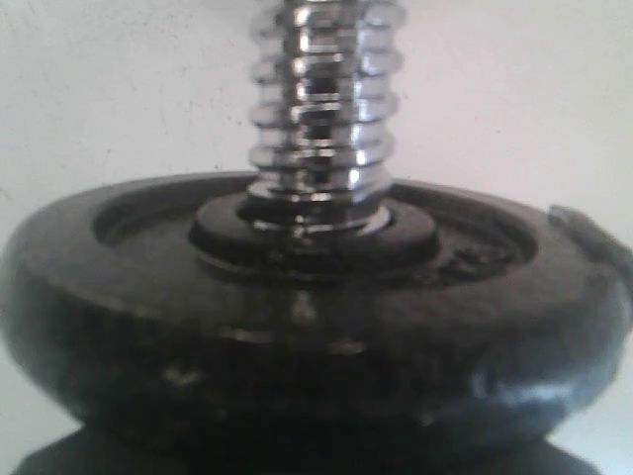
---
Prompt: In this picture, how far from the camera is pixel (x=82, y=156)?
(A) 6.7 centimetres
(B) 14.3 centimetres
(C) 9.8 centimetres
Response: B

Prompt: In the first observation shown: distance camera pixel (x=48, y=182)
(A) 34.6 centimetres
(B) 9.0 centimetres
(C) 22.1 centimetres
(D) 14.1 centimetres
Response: D

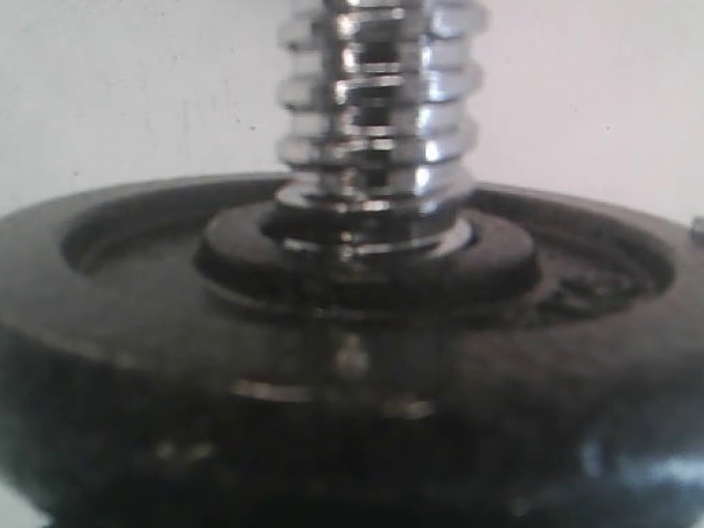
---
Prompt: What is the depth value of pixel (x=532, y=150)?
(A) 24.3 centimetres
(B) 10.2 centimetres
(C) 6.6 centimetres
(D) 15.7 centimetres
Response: D

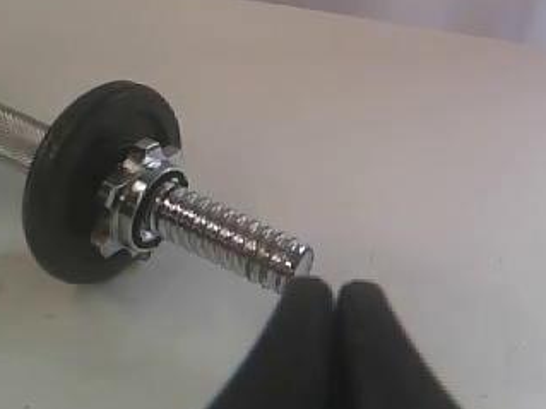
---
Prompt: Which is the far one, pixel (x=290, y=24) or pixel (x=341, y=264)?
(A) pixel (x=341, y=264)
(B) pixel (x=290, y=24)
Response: B

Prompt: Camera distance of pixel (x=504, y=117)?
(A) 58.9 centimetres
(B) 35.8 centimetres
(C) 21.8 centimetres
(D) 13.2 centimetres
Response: A

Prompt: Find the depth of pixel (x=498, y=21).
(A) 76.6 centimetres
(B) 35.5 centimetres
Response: A

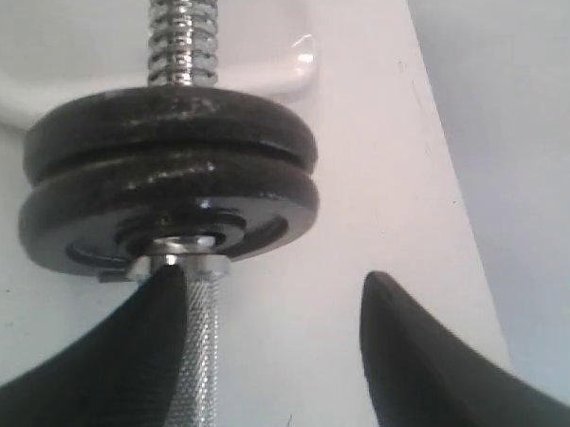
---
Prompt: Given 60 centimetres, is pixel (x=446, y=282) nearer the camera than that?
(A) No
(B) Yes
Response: B

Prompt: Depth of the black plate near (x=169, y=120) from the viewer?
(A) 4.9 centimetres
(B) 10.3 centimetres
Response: B

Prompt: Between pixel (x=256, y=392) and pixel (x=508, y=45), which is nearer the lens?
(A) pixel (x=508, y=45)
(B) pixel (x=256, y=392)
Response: B

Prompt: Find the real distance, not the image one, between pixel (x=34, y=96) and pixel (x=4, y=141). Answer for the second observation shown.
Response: 1.1 centimetres

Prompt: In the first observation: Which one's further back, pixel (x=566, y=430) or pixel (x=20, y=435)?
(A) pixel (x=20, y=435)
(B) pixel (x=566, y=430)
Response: B

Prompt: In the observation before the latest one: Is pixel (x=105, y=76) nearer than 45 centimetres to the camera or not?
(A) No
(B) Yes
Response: A

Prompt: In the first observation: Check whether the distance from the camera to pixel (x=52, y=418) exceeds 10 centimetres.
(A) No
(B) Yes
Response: B

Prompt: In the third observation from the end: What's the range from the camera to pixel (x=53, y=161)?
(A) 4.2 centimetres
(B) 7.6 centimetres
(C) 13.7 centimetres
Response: C

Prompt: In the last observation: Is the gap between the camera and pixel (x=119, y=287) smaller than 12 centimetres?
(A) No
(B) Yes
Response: A

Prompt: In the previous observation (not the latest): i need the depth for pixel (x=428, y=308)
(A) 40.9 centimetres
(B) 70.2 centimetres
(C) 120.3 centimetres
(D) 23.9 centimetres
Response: A

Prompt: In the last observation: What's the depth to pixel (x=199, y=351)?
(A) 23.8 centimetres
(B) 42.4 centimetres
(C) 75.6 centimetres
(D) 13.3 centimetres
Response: D

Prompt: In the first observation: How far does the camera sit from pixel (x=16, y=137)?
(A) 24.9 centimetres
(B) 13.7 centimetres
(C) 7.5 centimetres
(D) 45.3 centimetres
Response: B

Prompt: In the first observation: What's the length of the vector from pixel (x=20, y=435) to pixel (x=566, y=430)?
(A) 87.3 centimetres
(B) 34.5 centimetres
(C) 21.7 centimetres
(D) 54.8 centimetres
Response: C

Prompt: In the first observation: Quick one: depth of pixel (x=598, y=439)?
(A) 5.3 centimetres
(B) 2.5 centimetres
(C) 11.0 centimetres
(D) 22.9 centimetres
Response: D

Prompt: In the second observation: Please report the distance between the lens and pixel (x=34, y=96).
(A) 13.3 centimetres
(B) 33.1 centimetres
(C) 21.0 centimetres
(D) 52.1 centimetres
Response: A

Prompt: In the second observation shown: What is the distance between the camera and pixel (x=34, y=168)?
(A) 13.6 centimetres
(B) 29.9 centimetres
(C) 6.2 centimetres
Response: A

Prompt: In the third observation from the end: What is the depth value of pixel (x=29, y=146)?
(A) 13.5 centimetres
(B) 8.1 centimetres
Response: A

